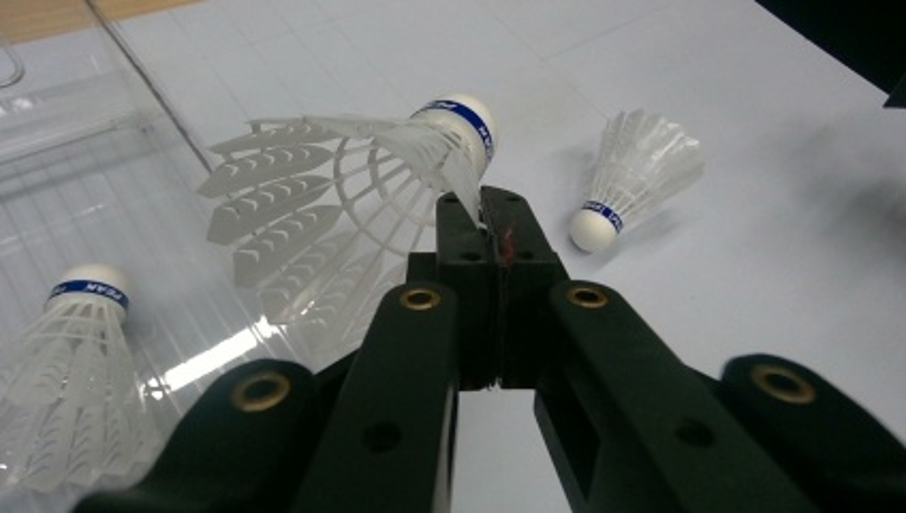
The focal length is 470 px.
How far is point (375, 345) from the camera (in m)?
0.067
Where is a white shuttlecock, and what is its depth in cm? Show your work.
Location: (650, 159)
Edges: (601, 145), (648, 208)
Size in the image = √((648 - 601)² + (208 - 145)²) = 79 px
True size ≈ 4.6 cm
Distance from the camera = focal length · true size / size in the image = 470 · 4.6 / 79 = 27.4 cm
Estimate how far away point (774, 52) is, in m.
0.418
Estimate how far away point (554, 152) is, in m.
0.305
